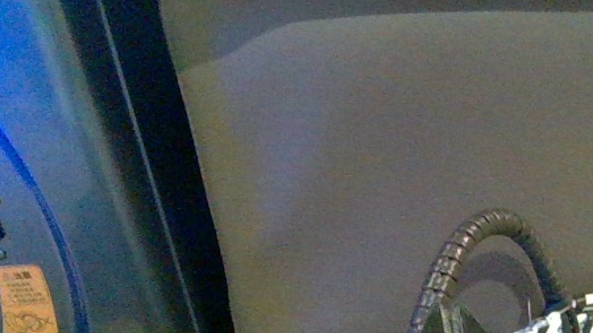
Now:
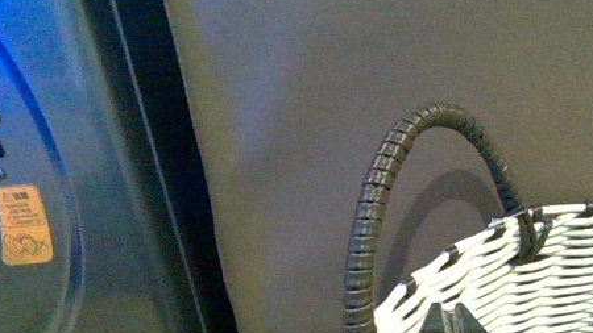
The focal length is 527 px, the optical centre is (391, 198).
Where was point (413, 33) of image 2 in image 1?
[450, 116]
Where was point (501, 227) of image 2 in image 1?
[544, 325]
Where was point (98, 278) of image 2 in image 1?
out of view
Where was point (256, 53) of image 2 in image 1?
[278, 133]
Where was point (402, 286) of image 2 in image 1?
out of view
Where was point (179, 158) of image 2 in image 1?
[192, 231]
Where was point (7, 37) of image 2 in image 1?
[6, 122]
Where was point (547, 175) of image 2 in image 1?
[588, 257]
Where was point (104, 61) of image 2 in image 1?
[113, 144]
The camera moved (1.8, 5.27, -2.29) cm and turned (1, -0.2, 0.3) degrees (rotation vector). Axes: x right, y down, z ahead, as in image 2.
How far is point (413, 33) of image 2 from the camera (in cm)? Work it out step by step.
In image 1: (450, 116)
Lens distortion: small
Without the rotation = (450, 116) rotated by (-1, 0.2, -0.3) degrees = (451, 125)
Disparity in y = 125 - 33 = 92 px
Pixels from centre = 125 - 198 = -73 px
Depth = (focal length · move down - pixels from centre · move ahead) / disparity = (527 · 5.27 - (-73) · (-2.29)) / 92 = (2777.29 - 167.17) / 92 = 2610.12 / 92 = 28.4 cm
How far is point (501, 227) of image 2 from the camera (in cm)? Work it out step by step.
In image 1: (544, 325)
Lens distortion: small
Without the rotation = (544, 325) rotated by (-1, 0.2, -0.3) degrees = (547, 334)
Disparity in y = 334 - 227 = 107 px
Pixels from centre = 334 - 198 = 136 px
Depth = (focal length · move down - pixels from centre · move ahead) / disparity = (527 · 5.27 - 136 · (-2.29)) / 107 = (2777.29 - (-311.44)) / 107 = 3088.73 / 107 = 28.9 cm
